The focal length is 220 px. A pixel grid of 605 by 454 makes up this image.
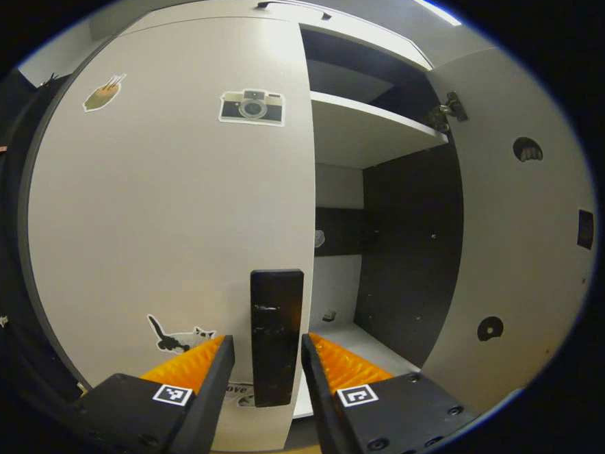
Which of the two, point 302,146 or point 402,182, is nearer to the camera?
point 302,146

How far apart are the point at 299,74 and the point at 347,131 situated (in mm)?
149

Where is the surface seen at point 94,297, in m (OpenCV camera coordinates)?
(-0.162, 0.064, 0.105)

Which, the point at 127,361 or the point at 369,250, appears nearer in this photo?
the point at 127,361

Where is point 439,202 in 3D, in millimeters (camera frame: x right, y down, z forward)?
(227, -47, 309)

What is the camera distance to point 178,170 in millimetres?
128

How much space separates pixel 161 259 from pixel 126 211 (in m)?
0.047

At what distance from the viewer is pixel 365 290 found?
516 millimetres

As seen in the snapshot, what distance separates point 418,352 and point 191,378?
1.358 ft

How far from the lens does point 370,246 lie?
50.7 cm

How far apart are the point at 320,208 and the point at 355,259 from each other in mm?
173

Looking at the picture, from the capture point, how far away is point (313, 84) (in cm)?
35.8

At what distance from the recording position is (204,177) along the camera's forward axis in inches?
5.28

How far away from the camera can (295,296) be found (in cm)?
12.1

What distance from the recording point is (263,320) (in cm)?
11.7

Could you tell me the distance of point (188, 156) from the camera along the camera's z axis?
5.12 inches

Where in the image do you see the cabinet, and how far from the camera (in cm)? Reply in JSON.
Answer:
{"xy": [160, 190], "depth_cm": 12.5}

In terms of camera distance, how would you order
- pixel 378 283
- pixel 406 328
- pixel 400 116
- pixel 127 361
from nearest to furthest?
pixel 127 361 < pixel 400 116 < pixel 406 328 < pixel 378 283
